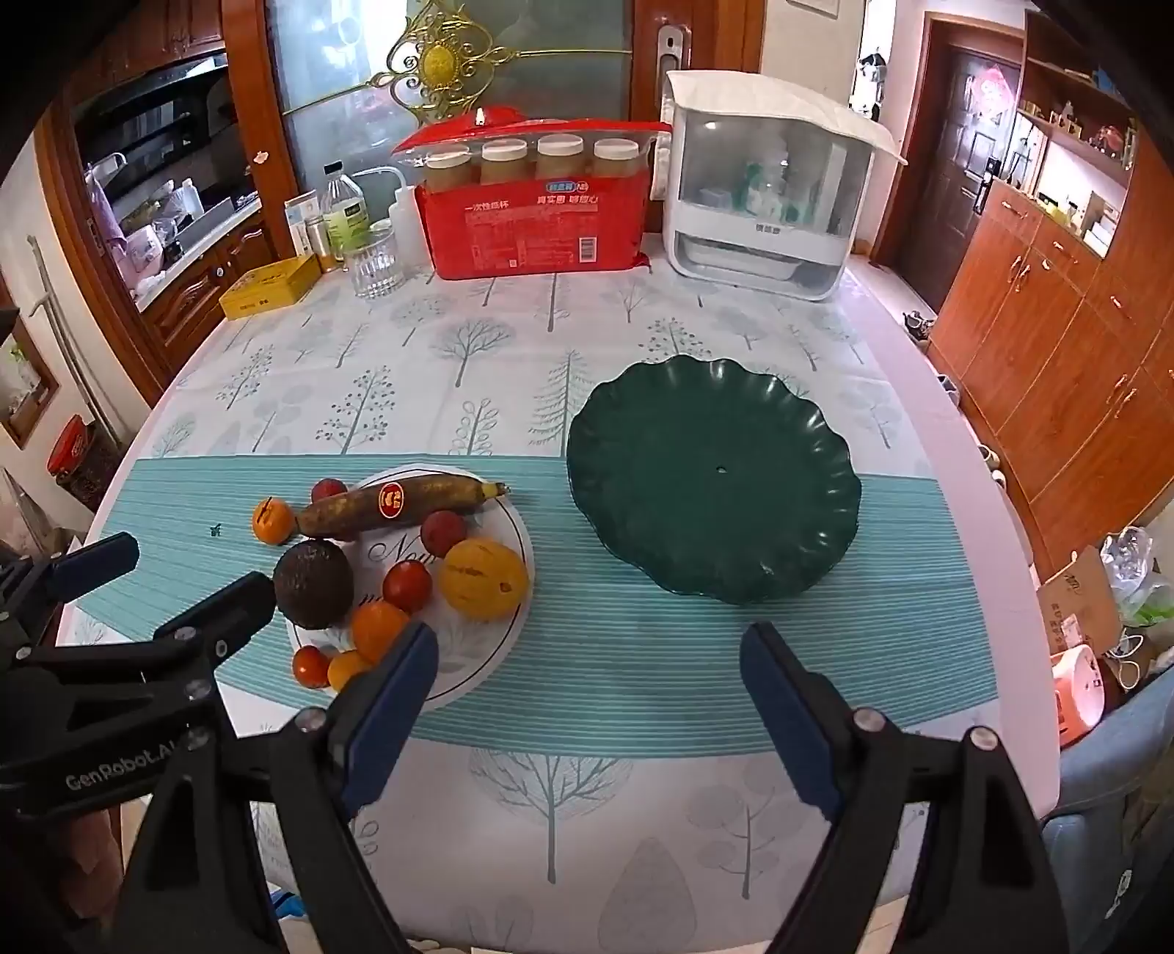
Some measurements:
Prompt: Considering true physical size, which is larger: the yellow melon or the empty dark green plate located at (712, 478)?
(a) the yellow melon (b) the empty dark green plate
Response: b

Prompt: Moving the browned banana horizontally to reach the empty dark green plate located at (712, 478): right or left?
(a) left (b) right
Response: b

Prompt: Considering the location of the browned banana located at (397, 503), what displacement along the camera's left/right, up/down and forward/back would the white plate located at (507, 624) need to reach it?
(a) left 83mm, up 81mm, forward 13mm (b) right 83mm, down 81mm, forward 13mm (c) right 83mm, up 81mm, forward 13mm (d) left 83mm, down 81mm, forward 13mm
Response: a

